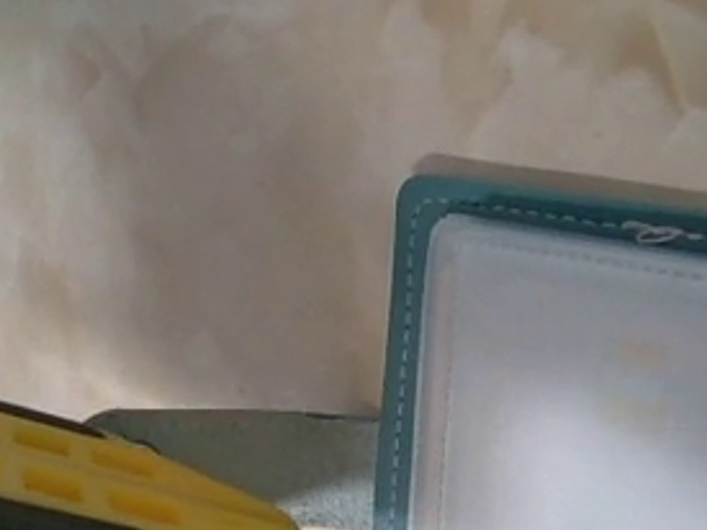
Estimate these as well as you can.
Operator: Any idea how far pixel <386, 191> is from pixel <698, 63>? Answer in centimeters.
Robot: ~5.5 cm
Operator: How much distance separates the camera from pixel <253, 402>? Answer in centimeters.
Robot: 19.4 cm.
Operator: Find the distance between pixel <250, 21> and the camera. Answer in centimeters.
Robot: Close to 18.4 cm.
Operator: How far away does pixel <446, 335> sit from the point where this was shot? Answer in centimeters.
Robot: About 14.8 cm.
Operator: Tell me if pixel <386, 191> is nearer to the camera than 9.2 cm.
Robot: no
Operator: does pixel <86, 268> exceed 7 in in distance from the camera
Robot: yes
